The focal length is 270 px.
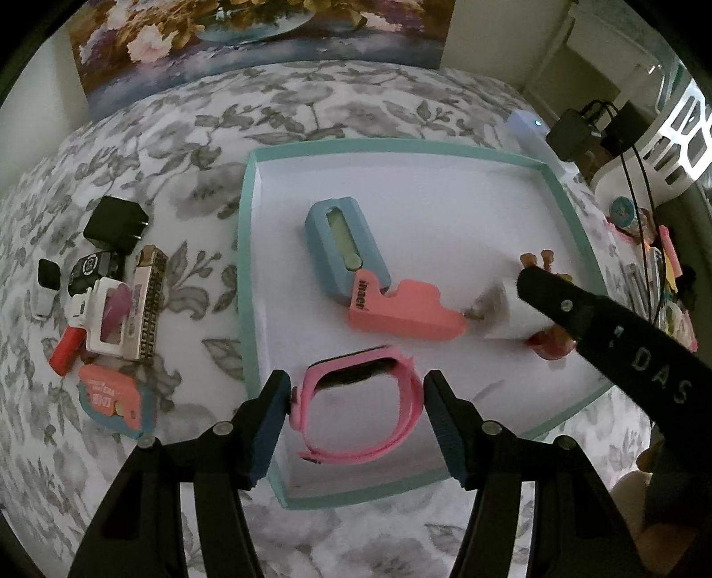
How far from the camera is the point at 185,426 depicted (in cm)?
13.6

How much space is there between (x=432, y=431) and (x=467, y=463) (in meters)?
0.10

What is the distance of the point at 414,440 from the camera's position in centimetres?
14.9

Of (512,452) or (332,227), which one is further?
(332,227)

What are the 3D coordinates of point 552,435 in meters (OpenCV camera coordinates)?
(0.157, 0.104, 0.157)

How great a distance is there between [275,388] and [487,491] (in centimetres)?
8.1

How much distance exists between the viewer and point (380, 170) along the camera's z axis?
0.20 m

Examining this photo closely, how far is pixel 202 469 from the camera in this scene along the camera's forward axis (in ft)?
0.18

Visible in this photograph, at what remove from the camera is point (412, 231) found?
189mm

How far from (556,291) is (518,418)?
111mm

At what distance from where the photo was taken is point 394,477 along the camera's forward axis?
0.14m

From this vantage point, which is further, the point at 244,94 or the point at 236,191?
the point at 244,94

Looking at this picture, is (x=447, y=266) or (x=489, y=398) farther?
(x=447, y=266)

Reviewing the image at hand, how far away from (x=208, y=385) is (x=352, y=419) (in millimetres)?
90

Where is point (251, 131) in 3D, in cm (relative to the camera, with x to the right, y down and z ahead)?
(-9.9, -16.7, 20.9)

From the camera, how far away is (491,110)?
0.28 meters

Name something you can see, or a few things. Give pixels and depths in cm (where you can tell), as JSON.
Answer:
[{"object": "harmonica", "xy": [149, 303], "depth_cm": 14.4}, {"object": "black plug", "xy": [116, 225]}, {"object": "pink tape measure", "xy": [111, 405]}, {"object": "pink watch band", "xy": [361, 416]}]

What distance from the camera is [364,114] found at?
23.1 centimetres
